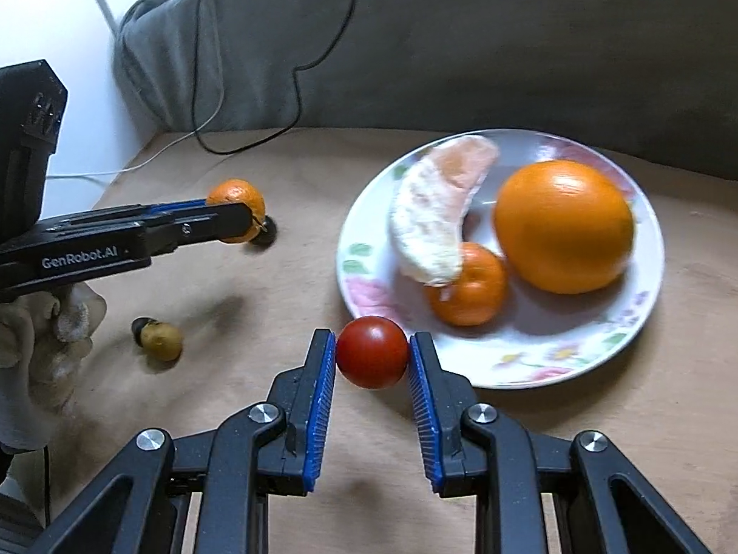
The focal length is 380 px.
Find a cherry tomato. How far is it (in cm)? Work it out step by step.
Position in the image: (372, 345)
Edges: (371, 316), (371, 389)
Apparent size = 389 - 316 = 73 px
True size ≈ 2.5 cm
Depth = focal length * true size / apparent size = 380 * 2.5 / 73 = 13.0 cm
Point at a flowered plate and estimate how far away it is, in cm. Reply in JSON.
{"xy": [545, 339], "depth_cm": 15.7}
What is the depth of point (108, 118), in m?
0.41
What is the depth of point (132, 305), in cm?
27.3
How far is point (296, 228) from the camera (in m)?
0.28
